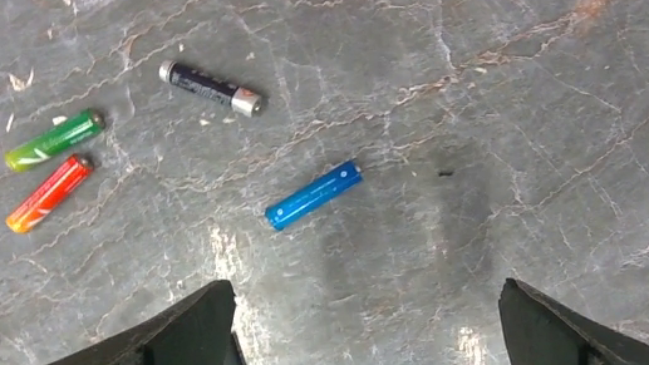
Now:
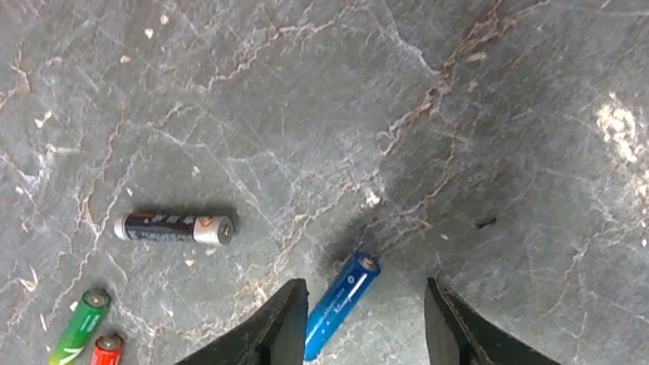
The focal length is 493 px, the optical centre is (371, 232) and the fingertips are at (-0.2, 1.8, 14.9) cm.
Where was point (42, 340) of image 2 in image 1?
out of view
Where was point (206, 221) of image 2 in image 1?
[247, 92]
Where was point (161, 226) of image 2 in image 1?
[206, 81]
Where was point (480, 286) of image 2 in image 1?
[423, 216]
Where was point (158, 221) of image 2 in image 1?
[204, 76]
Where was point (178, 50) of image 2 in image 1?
out of view
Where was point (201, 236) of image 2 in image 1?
[239, 101]
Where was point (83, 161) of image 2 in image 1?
[151, 6]
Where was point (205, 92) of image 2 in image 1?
[290, 6]
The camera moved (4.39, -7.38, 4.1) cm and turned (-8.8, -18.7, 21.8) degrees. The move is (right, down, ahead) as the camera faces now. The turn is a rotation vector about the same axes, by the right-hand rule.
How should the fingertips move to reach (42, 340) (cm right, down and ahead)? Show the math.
Match in image 1: out of view, so can't triangulate
Estimated depth ≈ 21.4 cm
Right of the camera ≈ -14.5 cm
Down from the camera ≈ 4.8 cm
From the fingertips = (right, down, depth) − fingertips = (-14.5, 4.8, 21.4) − (-0.2, 1.8, 14.9) = (-14.3, 3.0, 6.5) cm
Would the fingertips close on that exact spot? no
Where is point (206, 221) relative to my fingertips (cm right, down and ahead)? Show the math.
Match in image 1: (247, 92)
Lens distortion: small
Without the rotation = (247, 92) rotated by (8.8, 18.7, -21.8) degrees = (347, 43)
Parallax in y = 43 − 221 = -178 px
Pixels from centre = 43 − 232 = -189 px
Depth = (focal length × move down − pixels from centre × move ahead) / parallax = (493 × (-7.38) − (-189) × 4.1) / (-178) = (-3638.34 − (-774.9)) / (-178) = -2863.44 / (-178) = 16.1 cm
Right of the camera = (x − centre x) × depth / focal length = (206 − 371) × 16.1 / 493 = -5.4 cm
Down from the camera = (y − centre y) × depth / focal length = (221 − 232) × 16.1 / 493 = -0.4 cm
From the fingertips = (right, down, depth) − fingertips = (-5.4, -0.4, 16.1) − (-0.2, 1.8, 14.9) = (-5.2, -2.2, 1.2) cm
Would the fingertips close on that exact spot? no
